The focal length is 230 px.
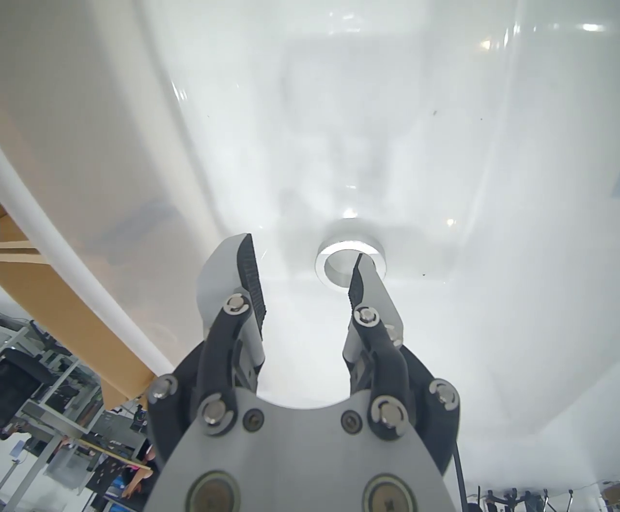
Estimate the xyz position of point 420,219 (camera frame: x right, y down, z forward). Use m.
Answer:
(0.076, -0.026, 0.147)

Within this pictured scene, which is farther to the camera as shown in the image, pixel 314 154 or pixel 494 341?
pixel 494 341

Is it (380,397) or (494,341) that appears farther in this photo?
(494,341)

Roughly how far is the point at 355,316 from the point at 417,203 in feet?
0.302

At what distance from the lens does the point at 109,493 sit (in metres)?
2.788

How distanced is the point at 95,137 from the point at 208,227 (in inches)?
3.40

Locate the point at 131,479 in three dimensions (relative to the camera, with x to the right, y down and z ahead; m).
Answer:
(-2.339, 3.000, 2.841)

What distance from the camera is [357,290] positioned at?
4.36 inches

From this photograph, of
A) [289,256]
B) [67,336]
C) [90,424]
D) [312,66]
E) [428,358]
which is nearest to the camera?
[312,66]

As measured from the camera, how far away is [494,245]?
0.485ft

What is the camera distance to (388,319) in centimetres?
9.2

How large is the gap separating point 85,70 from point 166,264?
121 millimetres

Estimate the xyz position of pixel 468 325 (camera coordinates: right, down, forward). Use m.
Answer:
(0.143, 0.056, 0.194)

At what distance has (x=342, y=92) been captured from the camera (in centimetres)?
11.5

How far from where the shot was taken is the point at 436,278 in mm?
172

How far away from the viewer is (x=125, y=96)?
0.132 metres

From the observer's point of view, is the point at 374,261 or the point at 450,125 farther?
the point at 374,261

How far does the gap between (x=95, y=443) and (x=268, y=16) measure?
15.384 ft

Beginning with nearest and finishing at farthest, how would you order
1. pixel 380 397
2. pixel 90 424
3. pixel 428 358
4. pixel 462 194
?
pixel 380 397 < pixel 462 194 < pixel 428 358 < pixel 90 424

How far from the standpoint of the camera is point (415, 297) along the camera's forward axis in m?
0.187

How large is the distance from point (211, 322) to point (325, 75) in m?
0.127

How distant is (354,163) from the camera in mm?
135

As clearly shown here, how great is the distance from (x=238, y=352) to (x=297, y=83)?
12.9 centimetres
